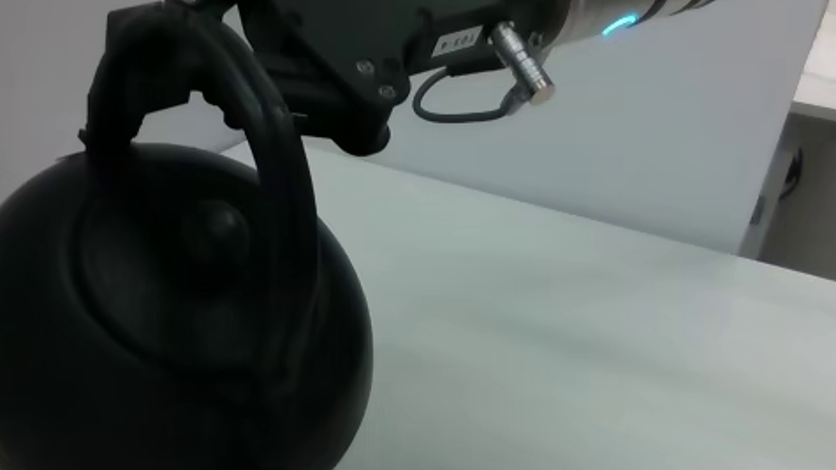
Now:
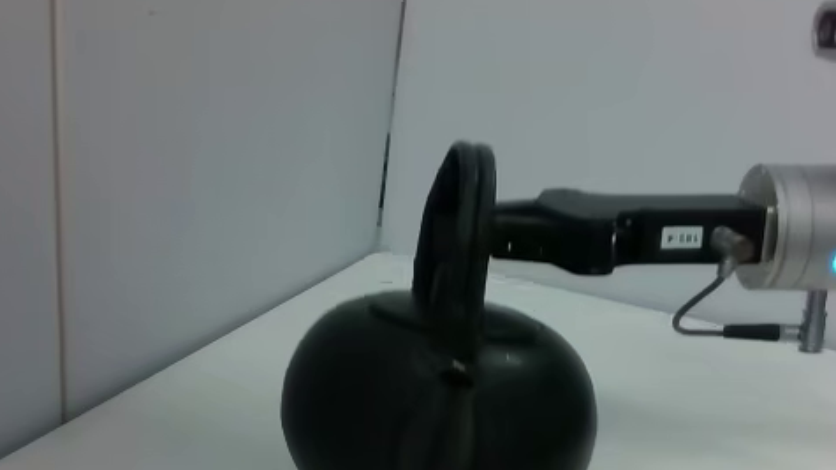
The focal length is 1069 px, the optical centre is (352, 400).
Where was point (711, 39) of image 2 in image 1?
out of view
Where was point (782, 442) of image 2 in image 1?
[648, 335]
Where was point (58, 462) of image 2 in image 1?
out of view
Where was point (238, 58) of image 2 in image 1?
out of view
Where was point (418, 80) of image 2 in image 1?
out of view
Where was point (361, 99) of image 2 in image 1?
out of view
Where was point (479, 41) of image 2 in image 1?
out of view
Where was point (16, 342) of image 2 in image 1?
out of view
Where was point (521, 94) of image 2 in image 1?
out of view
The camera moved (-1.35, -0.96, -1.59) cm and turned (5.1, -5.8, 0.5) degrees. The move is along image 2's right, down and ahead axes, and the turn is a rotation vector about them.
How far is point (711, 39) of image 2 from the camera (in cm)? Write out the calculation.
In image 1: out of view, so can't triangulate
Estimated depth: about 74.4 cm
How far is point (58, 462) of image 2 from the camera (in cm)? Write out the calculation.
In image 1: out of view, so can't triangulate
Estimated depth: about 53.8 cm
